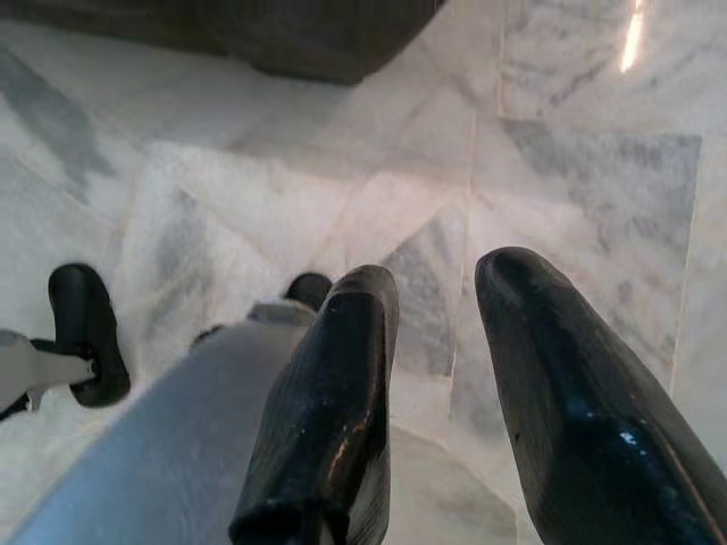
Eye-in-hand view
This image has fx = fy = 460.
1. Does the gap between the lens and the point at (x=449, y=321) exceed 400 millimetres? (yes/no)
Yes.
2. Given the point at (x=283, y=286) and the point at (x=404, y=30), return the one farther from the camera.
The point at (x=283, y=286).
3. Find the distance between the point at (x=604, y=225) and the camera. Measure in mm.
635 millimetres.
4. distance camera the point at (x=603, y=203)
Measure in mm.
633 millimetres.
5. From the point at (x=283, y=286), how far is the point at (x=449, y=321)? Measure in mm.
232 millimetres.
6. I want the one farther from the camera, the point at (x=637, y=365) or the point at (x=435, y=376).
The point at (x=435, y=376).
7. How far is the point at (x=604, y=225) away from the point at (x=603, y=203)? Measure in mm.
30 millimetres.
